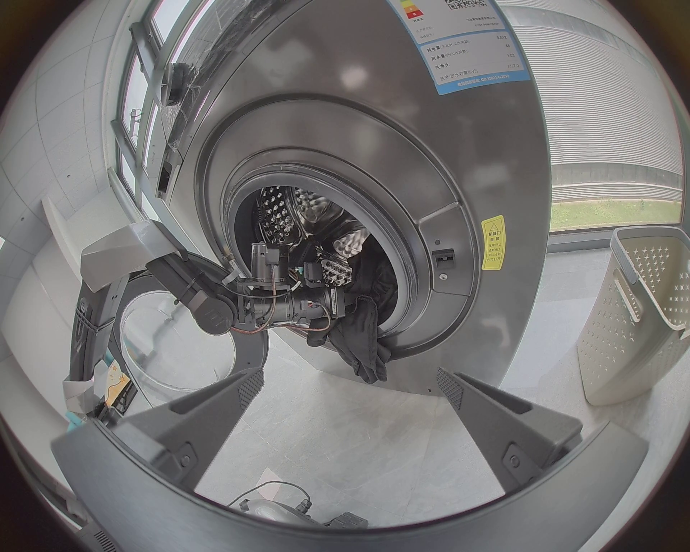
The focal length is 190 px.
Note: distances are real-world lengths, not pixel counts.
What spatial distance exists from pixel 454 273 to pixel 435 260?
0.083ft

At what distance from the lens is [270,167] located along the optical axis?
17.1 centimetres

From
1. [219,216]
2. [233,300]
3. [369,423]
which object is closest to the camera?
[233,300]

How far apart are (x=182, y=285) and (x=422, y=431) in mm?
593

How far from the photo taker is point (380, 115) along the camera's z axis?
0.346 feet

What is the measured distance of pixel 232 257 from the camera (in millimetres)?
338

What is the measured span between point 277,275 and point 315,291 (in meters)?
0.065

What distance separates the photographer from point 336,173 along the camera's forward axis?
0.510 ft

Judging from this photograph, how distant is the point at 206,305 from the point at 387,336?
10.88 inches

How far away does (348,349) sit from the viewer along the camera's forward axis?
32.8 centimetres

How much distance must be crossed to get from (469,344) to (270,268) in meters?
0.302

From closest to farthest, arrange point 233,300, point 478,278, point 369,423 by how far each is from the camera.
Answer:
point 478,278, point 233,300, point 369,423

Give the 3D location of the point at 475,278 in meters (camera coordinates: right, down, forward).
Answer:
(0.129, 0.003, 0.163)

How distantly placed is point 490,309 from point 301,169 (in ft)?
0.814

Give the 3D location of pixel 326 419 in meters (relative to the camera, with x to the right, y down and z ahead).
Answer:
(-0.061, 0.463, 0.509)

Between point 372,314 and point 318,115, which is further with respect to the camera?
point 372,314

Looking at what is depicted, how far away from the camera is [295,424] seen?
52.6cm

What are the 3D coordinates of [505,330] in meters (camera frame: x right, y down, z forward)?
(0.203, 0.070, 0.185)

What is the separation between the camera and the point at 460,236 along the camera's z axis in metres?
0.145

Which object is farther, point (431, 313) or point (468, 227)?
point (431, 313)

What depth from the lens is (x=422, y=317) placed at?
239 mm

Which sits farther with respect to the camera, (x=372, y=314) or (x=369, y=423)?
(x=369, y=423)

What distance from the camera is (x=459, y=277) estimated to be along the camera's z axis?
0.568 feet
